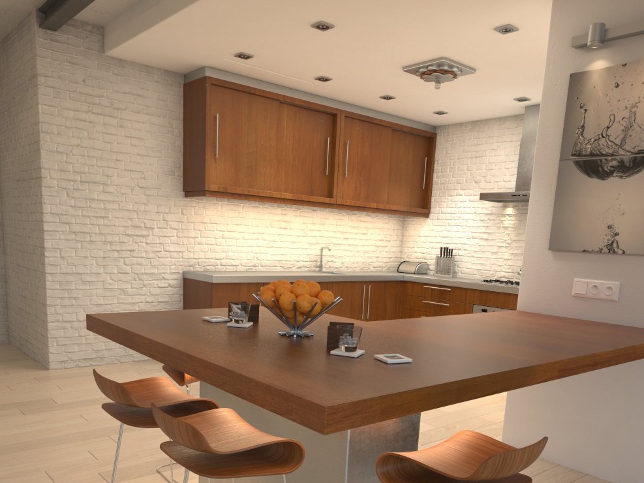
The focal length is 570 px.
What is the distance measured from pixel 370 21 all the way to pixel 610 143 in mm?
1891

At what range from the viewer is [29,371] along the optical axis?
5010 mm

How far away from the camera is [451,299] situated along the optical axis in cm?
666

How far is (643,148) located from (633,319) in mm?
912

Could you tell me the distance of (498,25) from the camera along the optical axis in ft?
14.0

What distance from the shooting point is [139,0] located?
4818 mm

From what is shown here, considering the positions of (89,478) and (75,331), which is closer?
(89,478)

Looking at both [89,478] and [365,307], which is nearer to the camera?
[89,478]

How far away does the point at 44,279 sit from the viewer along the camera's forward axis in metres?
5.11

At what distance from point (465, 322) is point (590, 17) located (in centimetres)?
189

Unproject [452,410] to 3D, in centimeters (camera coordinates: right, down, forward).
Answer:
(105, 135, 442)

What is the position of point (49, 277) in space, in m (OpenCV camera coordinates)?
(-2.43, 0.32, 5.10)

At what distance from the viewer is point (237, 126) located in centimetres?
584

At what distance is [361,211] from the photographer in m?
6.96

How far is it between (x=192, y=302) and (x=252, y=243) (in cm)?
106

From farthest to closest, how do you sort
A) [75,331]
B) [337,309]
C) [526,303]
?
[337,309] → [75,331] → [526,303]

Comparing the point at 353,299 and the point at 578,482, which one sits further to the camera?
the point at 353,299

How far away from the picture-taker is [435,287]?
6.81m

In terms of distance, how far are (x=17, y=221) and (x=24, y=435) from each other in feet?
9.67

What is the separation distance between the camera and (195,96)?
574cm

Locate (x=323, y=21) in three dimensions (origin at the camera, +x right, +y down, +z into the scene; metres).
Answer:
(0.01, -1.52, 4.36)

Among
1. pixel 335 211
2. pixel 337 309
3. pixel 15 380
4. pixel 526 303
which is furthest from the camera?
pixel 335 211

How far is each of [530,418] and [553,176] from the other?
151 cm
